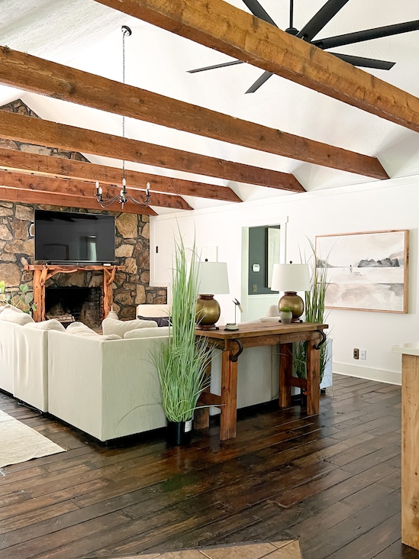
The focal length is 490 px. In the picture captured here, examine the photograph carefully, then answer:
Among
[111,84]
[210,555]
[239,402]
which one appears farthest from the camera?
[239,402]

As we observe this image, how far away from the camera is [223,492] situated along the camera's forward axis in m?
2.79

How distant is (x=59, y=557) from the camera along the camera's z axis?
213 centimetres

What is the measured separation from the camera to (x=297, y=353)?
476 cm

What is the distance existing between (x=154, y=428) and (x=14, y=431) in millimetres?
1087

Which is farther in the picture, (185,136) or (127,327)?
(185,136)

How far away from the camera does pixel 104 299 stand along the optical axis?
28.9 ft

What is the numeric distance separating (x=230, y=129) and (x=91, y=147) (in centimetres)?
139

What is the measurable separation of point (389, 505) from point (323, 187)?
454cm

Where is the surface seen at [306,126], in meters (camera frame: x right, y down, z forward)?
(1.12, -1.77, 5.60)

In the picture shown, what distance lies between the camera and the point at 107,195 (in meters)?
8.01

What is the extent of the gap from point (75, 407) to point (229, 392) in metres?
1.19

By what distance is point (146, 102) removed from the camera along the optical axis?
3846 millimetres

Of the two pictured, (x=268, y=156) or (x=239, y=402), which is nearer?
(x=239, y=402)

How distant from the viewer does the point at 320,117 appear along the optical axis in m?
5.39

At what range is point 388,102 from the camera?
3241 mm

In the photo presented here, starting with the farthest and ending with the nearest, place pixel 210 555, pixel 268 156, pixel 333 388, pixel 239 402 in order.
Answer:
pixel 268 156 → pixel 333 388 → pixel 239 402 → pixel 210 555

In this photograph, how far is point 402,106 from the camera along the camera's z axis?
3372 millimetres

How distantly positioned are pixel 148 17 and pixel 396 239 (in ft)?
14.0

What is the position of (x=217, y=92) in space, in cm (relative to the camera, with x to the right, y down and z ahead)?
(9, -214, 557)

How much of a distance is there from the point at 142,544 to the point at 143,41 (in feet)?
16.4

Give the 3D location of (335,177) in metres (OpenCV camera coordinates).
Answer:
(1.63, -1.32, 6.28)
